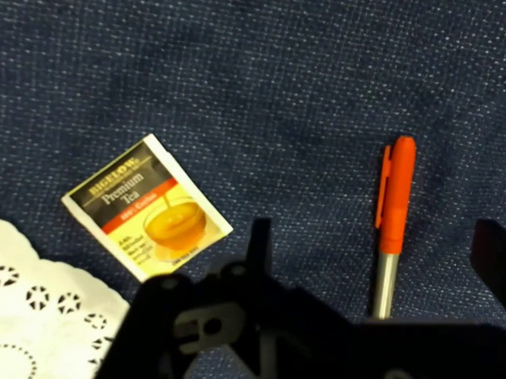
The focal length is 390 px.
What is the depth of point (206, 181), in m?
0.195
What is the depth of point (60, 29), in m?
0.165
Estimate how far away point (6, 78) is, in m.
0.168
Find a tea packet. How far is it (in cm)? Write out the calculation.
Pixel: (148, 210)
Endpoints: (106, 166), (186, 262)
Span in the image = √((186 − 106)² + (262 − 166)²) = 125 px
Physical span ≈ 6.2 cm
Distance = focal length × physical span / span in the image = 390 × 6.2 / 125 = 19.3 cm
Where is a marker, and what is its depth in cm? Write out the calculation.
Pixel: (397, 197)
Endpoints: (375, 225), (404, 229)
Span in the image = √((404 − 375)² + (229 − 225)²) = 29 px
Physical span ≈ 1.6 cm
Distance = focal length × physical span / span in the image = 390 × 1.6 / 29 = 21.5 cm
